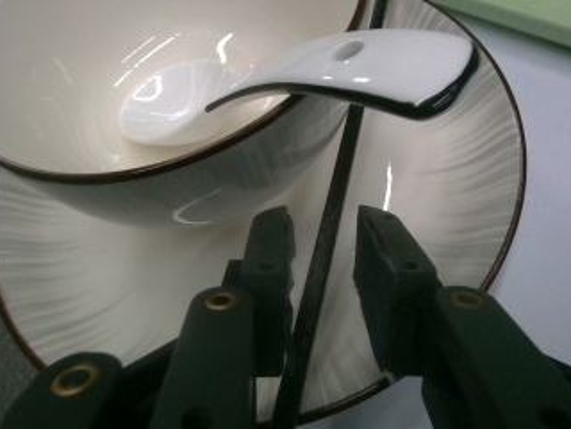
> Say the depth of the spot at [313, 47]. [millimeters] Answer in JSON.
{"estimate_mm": 77}
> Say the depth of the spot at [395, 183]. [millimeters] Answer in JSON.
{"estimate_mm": 144}
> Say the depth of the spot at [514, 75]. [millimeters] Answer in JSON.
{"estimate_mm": 167}
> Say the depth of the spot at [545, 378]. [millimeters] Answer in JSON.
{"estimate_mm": 51}
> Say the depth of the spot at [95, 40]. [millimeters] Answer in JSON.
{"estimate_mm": 135}
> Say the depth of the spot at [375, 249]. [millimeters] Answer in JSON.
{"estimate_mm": 83}
